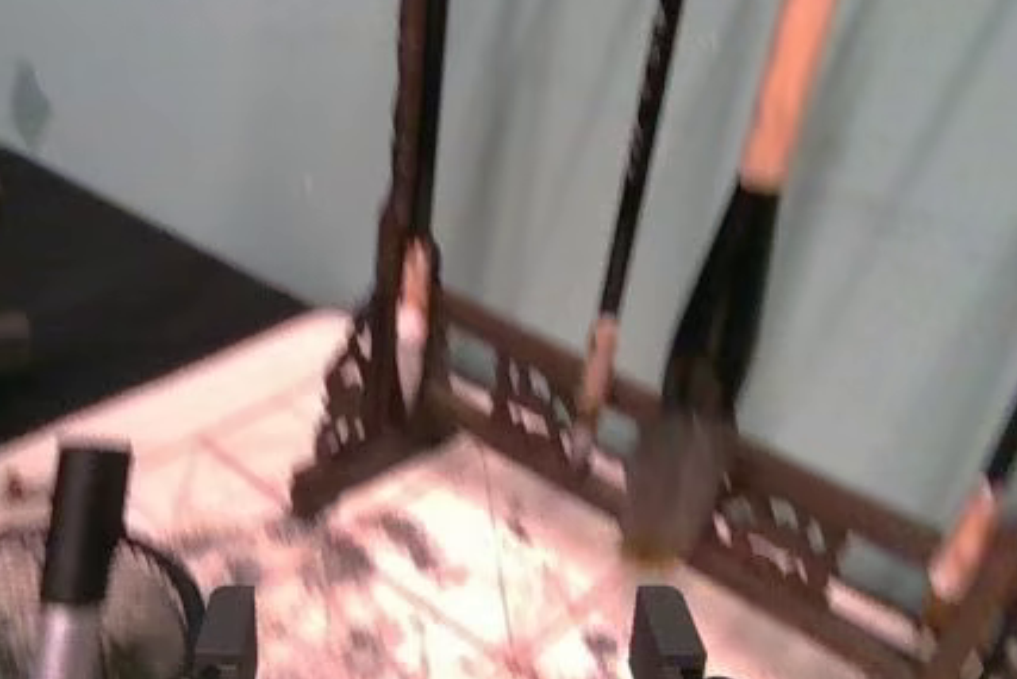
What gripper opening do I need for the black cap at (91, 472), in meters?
about 0.019m

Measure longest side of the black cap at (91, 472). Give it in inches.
about 1.6in

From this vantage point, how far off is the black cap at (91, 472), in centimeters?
about 24.8cm

